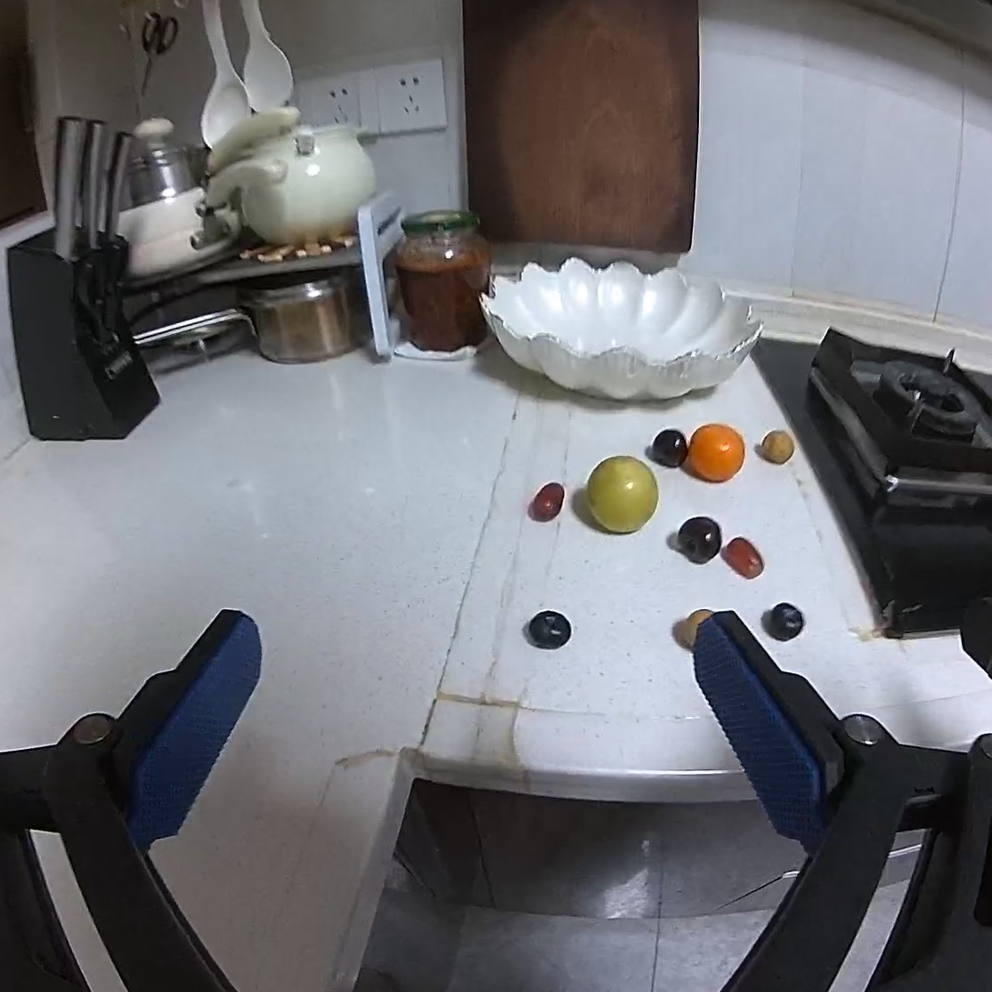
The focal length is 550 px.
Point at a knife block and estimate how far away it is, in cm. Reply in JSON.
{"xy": [84, 376], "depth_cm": 44.1}
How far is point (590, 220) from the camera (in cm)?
58.7
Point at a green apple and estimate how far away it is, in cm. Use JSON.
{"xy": [623, 492], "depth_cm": 32.8}
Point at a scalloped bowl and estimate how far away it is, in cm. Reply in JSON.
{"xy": [618, 331], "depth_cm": 60.0}
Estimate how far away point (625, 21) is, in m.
0.440
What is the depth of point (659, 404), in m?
0.480
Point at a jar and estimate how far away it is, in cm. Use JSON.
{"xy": [440, 259], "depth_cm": 52.7}
